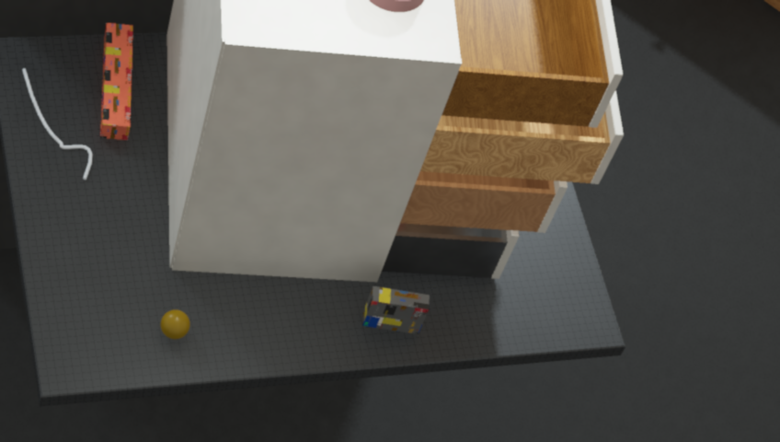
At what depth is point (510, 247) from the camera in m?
3.110

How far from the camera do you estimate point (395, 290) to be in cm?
305.1

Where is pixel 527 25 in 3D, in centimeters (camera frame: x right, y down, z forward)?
(19.9, -28.3, 295.3)

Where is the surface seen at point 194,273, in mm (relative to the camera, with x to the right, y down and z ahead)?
(-295, 80, 3079)

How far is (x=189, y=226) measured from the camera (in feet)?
9.778

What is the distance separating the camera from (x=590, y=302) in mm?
3207

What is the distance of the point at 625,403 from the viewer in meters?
4.021

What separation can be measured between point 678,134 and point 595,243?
379mm

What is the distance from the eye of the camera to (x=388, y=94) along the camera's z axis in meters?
2.755

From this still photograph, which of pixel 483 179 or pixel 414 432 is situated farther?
pixel 414 432

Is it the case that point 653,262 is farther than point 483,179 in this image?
Yes

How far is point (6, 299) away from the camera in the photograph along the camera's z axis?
3.853 metres

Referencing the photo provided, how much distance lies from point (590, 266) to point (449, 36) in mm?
651

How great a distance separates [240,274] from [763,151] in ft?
5.738

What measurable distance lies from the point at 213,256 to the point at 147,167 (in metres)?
0.215

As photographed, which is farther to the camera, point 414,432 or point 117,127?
point 414,432

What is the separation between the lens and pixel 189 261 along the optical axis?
10.028 ft

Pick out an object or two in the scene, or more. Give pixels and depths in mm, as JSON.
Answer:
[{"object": "box", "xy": [395, 309], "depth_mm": 3050}]
